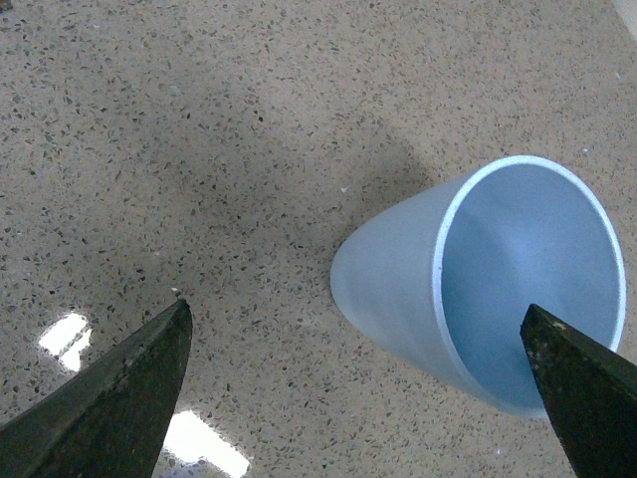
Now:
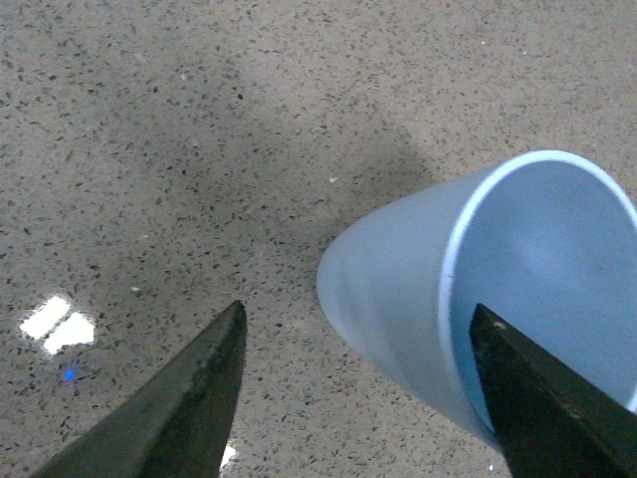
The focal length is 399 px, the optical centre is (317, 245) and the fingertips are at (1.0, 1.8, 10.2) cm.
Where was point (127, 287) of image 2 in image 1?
[168, 287]
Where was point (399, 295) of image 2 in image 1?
[402, 286]
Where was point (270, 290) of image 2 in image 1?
[291, 289]
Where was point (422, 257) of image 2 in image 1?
[416, 253]
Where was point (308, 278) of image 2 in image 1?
[324, 277]
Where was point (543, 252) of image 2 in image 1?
[529, 247]
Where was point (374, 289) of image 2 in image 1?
[382, 282]
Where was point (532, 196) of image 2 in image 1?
[512, 198]
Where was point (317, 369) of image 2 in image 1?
[334, 360]
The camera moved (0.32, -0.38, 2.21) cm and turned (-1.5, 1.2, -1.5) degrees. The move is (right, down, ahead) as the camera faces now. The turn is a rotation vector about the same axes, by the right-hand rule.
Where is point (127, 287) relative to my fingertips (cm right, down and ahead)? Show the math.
Match in image 1: (168, 287)
Lens distortion: small
Without the rotation = (168, 287) rotated by (1.5, -1.2, 1.5) degrees = (158, 273)
Shift in x = 158 - 127 = 31 px
Pixels from centre = 158 - 317 = -159 px
Depth = (focal length * move right - pixels from centre * move ahead) / shift = (399 * 0.32 - (-159) * 2.21) / 31 = (127.68 - (-351.39)) / 31 = 479.07 / 31 = 15.5 cm
Right of the camera = (x - centre x) * depth / focal length = (127 - 317) * 15.5 / 399 = -7.4 cm
Down from the camera = (y - centre y) * depth / focal length = (287 - 245) * 15.5 / 399 = 1.6 cm
Offset = (right, down, depth) - fingertips = (-7.4, 1.6, 15.5) - (1.0, 1.8, 10.2) = (-8.4, -0.2, 5.3) cm
Would closing now pinch that exact spot? no
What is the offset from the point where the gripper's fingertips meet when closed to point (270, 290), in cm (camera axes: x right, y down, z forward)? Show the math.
Match in image 1: (291, 289)
Lens distortion: small
Without the rotation = (291, 289) rotated by (1.5, -1.2, 1.5) degrees = (282, 278)
Shift in x = 282 - 270 = 12 px
Pixels from centre = 282 - 317 = -35 px
Depth = (focal length * move right - pixels from centre * move ahead) / shift = (399 * 0.32 - (-35) * 2.21) / 12 = (127.68 - (-77.35)) / 12 = 205.03 / 12 = 17.1 cm
Right of the camera = (x - centre x) * depth / focal length = (270 - 317) * 17.1 / 399 = -2.0 cm
Down from the camera = (y - centre y) * depth / focal length = (290 - 245) * 17.1 / 399 = 1.9 cm
Offset = (right, down, depth) - fingertips = (-2.0, 1.9, 17.1) - (1.0, 1.8, 10.2) = (-3.0, 0.1, 6.9) cm
Would closing now pinch that exact spot? no
